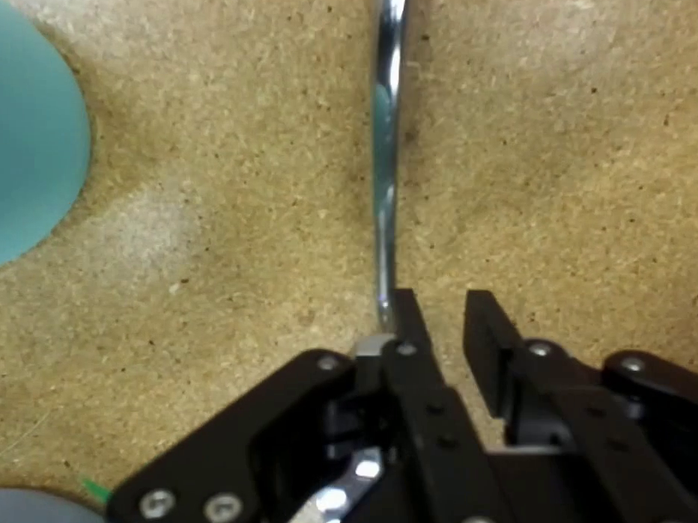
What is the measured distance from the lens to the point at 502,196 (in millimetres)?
197

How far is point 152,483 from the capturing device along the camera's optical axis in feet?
0.279

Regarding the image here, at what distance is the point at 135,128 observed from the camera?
0.612ft

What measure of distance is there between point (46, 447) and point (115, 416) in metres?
0.031

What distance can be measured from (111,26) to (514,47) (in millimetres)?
133

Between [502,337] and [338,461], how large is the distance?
0.051m

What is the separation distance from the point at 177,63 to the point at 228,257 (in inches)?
2.66

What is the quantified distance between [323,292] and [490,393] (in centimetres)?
7.7

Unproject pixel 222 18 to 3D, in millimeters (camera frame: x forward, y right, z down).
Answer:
(180, -41, -80)

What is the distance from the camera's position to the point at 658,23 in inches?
7.33

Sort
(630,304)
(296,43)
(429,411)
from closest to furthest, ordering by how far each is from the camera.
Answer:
(429,411)
(296,43)
(630,304)

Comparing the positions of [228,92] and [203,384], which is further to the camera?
[203,384]

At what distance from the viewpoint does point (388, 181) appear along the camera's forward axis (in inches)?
7.37

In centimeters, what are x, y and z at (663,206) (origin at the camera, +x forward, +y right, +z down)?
(20.0, 11.4, -2.0)

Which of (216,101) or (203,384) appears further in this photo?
(203,384)

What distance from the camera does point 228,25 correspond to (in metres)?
0.180

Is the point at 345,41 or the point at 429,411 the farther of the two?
the point at 345,41

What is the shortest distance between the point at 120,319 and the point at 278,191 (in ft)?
0.248

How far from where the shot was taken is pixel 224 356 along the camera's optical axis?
0.677ft

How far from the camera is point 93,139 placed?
7.33 inches

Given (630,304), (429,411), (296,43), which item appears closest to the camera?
(429,411)

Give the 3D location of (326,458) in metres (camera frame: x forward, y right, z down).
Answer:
(0.121, -0.005, 0.043)

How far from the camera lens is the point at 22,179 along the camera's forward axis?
14.9 cm
